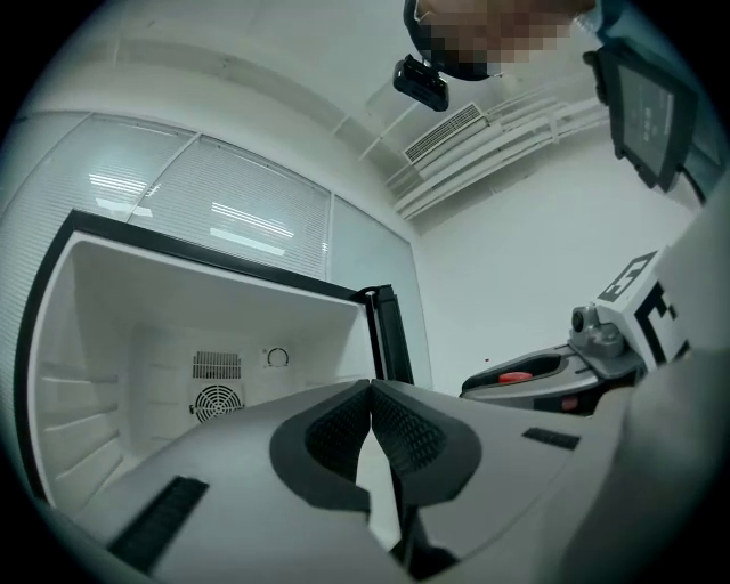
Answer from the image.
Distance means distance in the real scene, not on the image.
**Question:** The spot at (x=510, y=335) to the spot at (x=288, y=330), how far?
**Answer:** 1.70 m.

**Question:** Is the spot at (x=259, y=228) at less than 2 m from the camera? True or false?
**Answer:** True.

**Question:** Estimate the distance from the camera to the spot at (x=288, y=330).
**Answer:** 0.29 m.

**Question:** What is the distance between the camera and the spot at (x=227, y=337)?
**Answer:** 0.26 m.

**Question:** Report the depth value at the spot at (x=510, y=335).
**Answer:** 1.23 m.

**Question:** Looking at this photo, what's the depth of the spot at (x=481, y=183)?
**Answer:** 1.63 m.

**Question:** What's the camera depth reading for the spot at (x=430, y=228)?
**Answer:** 2.07 m.

